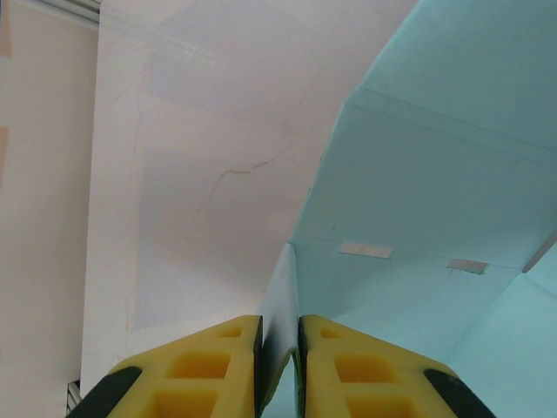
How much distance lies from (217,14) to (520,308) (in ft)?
1.123

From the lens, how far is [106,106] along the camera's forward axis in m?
0.563

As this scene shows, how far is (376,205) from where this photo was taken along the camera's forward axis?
13.9 centimetres

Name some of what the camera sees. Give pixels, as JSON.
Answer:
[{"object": "paper box", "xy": [280, 304]}]

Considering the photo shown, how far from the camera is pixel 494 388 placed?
0.516 feet

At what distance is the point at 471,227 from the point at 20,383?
787 millimetres

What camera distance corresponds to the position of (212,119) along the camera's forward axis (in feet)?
1.096

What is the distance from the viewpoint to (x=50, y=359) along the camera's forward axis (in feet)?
2.112

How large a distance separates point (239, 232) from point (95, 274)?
0.412m

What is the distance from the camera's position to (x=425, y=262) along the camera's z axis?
15.0 cm

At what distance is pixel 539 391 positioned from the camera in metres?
0.146

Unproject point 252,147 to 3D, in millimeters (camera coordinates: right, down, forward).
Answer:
(-20, -52, 289)

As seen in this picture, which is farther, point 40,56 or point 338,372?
point 40,56

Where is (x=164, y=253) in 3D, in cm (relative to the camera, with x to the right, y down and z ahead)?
(-13.2, 5.2, 39.9)

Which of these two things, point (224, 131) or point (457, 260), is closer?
point (457, 260)

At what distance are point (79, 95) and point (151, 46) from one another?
11.27 inches

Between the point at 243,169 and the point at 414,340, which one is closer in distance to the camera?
the point at 414,340

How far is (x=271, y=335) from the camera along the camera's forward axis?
8.8 centimetres
